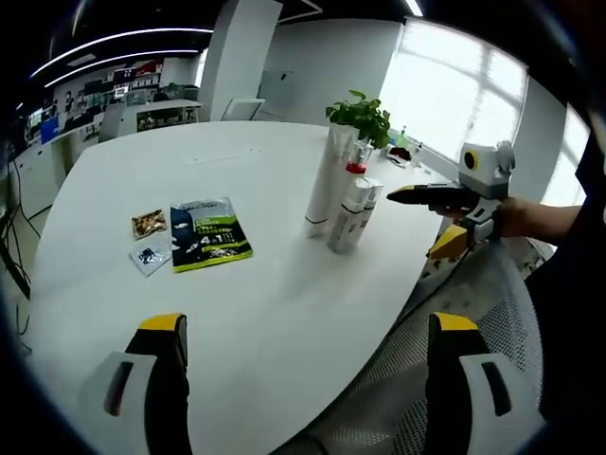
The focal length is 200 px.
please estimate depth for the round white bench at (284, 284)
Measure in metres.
0.256 m.
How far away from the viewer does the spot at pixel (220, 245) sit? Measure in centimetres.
27.6 cm.
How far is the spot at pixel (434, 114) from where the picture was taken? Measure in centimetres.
176.0 cm.
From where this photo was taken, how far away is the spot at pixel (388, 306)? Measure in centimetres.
26.1 cm.
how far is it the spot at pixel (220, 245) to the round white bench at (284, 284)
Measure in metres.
0.112 m.
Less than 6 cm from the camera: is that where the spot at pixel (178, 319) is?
No.
